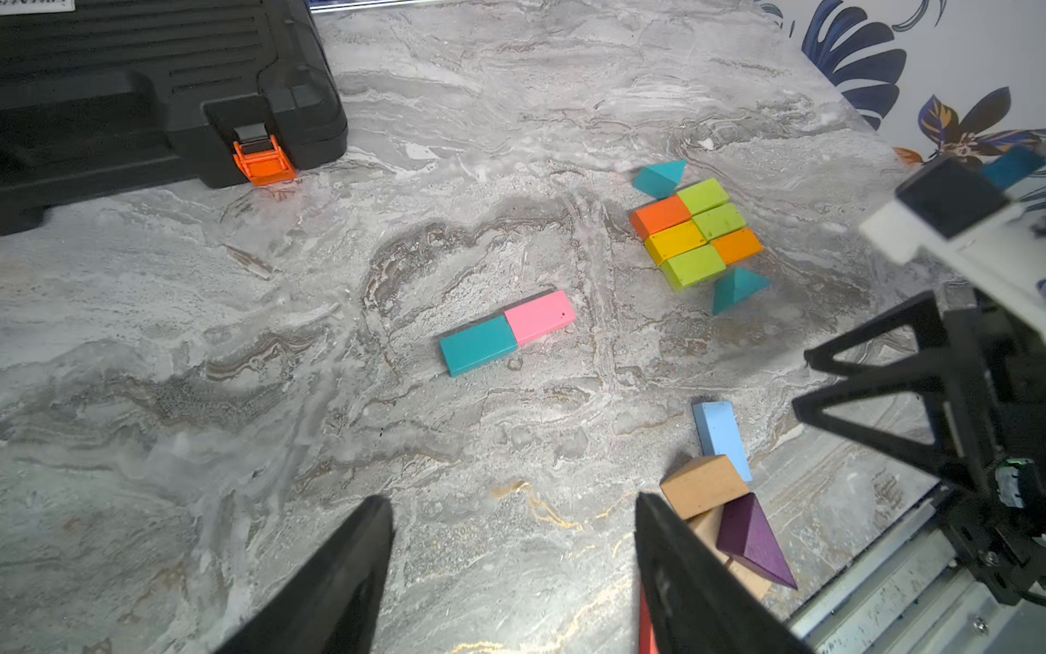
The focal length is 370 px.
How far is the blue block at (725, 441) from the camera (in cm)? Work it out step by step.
Physical size ≈ 3.4 cm
Endpoints: (701, 448), (741, 438)
Size in the image = √((741 - 701)² + (448 - 438)²) = 41 px
Distance from the camera = focal length · physical size / size in the image = 370 · 3.4 / 41 = 30.7 cm
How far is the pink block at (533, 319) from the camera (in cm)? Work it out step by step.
Physical size ≈ 5.8 cm
Endpoints: (511, 329), (569, 303)
Size in the image = √((569 - 511)² + (329 - 303)²) = 64 px
Distance from the camera = focal length · physical size / size in the image = 370 · 5.8 / 64 = 33.5 cm
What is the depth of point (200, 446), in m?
0.259
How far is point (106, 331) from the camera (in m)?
0.277
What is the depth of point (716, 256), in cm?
37.7
